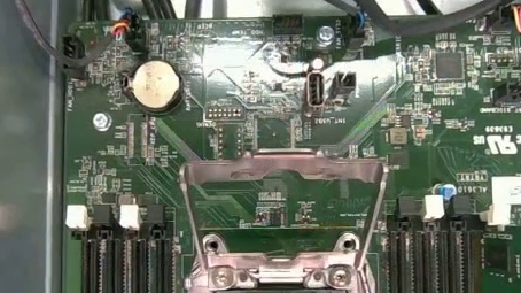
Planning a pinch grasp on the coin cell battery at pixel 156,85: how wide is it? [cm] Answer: 2.2 cm
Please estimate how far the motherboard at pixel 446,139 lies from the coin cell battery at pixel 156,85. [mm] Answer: 122 mm
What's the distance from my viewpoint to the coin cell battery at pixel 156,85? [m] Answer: 0.186 m
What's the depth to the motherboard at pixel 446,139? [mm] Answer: 189 mm
